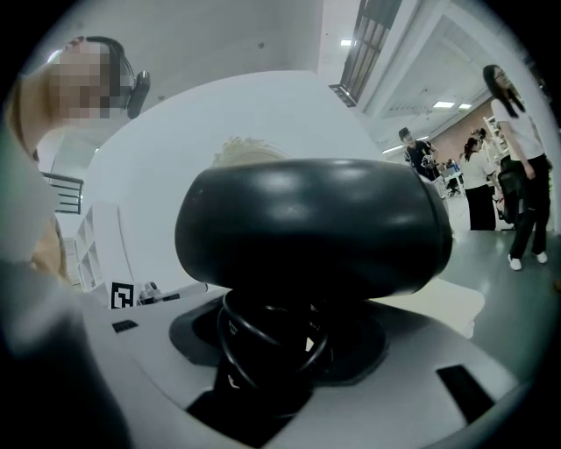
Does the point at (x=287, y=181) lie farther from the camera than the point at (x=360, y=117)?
No.
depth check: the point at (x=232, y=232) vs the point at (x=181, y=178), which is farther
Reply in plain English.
Given the point at (x=232, y=232) and the point at (x=181, y=178), the farther one from the lens is the point at (x=181, y=178).
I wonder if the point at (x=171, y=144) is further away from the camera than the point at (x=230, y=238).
Yes.
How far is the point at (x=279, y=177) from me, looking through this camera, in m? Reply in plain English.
In this image, the depth of the point at (x=279, y=177) is roughly 0.063 m.
